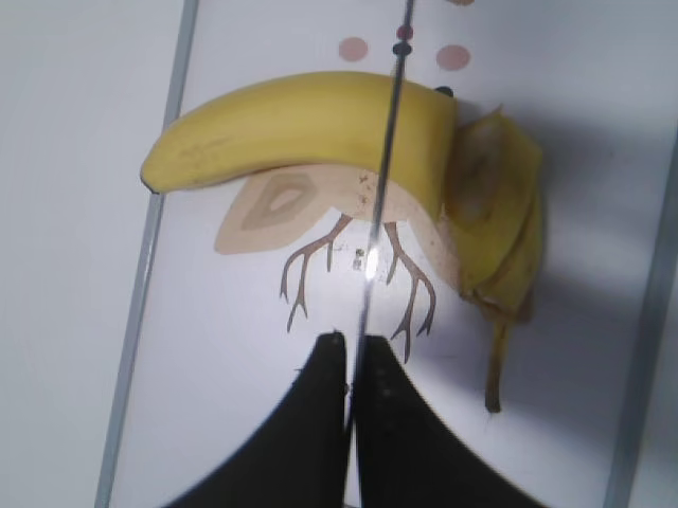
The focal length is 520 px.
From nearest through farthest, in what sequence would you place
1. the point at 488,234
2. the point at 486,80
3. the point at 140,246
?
the point at 488,234 < the point at 486,80 < the point at 140,246

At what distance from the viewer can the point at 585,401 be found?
196 mm

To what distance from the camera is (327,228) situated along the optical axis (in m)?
0.227

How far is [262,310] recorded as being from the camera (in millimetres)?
235

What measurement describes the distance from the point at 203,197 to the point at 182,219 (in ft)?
0.050

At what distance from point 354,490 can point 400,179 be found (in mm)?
132

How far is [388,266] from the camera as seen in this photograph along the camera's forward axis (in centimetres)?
21.9

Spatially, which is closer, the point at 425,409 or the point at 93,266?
the point at 425,409

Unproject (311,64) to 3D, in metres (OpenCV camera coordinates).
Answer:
(-0.012, -0.077, 0.234)

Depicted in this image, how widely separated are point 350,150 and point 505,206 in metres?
0.058

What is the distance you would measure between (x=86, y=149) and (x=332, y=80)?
0.148 m

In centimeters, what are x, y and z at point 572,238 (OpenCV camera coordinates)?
(8.9, 0.1, 19.9)

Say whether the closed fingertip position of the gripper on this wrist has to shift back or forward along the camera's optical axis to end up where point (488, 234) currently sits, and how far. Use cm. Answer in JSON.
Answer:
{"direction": "forward", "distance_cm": 5.5}

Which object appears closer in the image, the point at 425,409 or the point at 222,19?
the point at 425,409

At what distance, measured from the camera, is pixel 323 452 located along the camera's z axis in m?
0.074

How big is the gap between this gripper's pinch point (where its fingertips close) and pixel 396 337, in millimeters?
99

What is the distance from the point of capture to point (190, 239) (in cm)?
24.6

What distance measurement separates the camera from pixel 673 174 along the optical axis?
7.53 inches

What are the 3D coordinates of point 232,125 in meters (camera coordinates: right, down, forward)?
(-0.042, -0.043, 0.205)

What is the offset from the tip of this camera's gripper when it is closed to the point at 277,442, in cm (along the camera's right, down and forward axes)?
(-1.1, -0.2, -4.5)

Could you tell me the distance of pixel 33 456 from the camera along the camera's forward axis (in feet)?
0.903

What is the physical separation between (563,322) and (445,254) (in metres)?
0.050

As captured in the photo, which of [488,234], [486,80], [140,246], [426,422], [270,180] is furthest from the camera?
[140,246]

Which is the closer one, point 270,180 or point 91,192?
point 270,180

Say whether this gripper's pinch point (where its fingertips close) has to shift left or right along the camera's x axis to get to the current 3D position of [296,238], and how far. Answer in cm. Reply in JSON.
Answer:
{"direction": "left", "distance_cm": 2.2}

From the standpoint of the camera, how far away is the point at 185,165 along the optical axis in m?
0.215

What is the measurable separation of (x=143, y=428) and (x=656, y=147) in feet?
0.821
